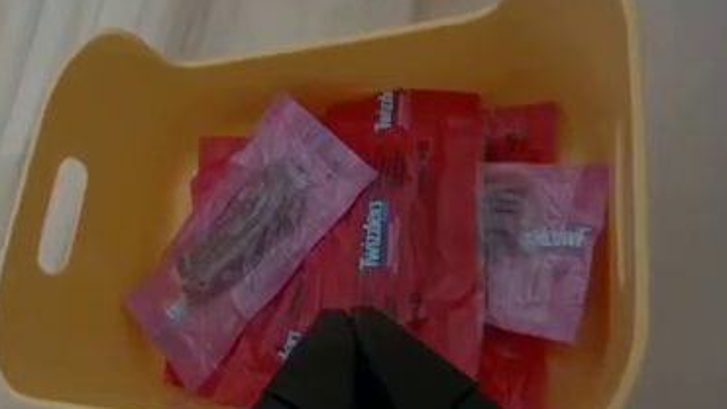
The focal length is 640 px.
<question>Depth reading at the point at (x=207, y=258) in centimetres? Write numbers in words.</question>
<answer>Twenty-five centimetres.</answer>
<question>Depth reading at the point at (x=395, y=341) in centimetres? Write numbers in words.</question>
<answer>Nine centimetres.</answer>
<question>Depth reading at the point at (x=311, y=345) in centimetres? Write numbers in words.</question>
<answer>Nine centimetres.</answer>
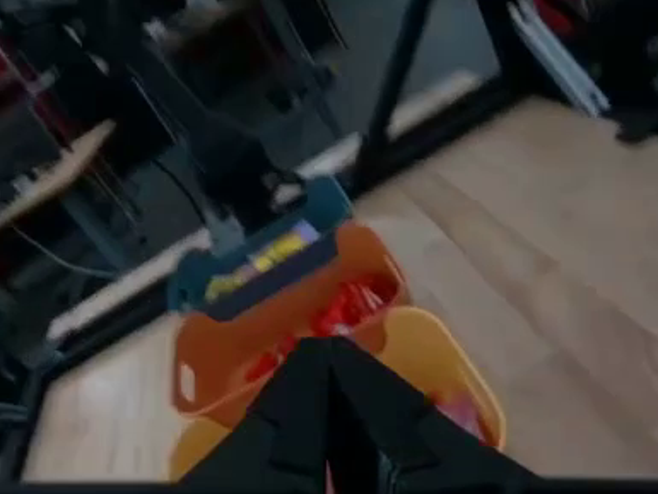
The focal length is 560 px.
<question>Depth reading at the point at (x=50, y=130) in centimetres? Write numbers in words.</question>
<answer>Two hundred ninety-four centimetres.</answer>
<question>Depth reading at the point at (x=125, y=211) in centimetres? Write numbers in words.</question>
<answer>Three hundred thirty-three centimetres.</answer>
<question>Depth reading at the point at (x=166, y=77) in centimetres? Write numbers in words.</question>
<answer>Sixty centimetres.</answer>
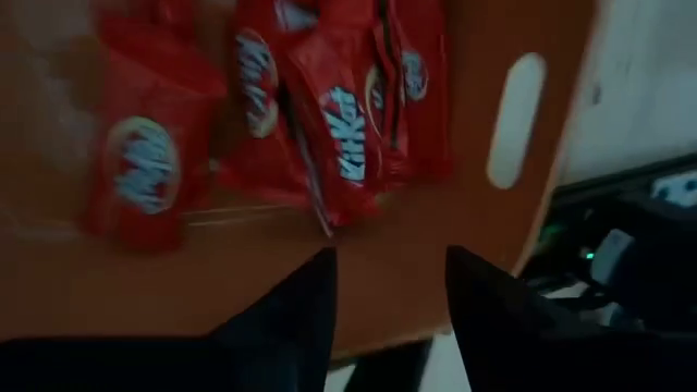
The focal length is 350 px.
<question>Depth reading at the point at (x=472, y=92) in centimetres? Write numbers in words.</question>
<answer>Fourteen centimetres.</answer>
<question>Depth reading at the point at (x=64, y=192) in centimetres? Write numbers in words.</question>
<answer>Fourteen centimetres.</answer>
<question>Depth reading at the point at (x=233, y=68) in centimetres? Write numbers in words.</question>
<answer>Thirteen centimetres.</answer>
